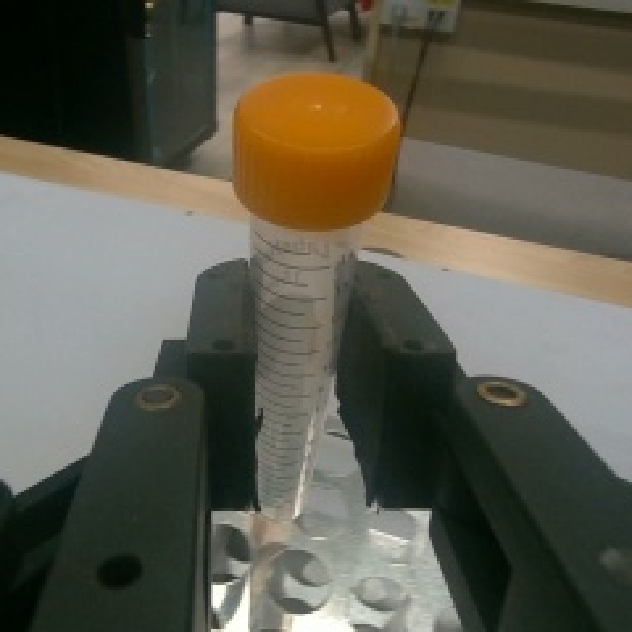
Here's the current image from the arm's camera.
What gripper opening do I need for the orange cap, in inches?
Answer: 0.8 in
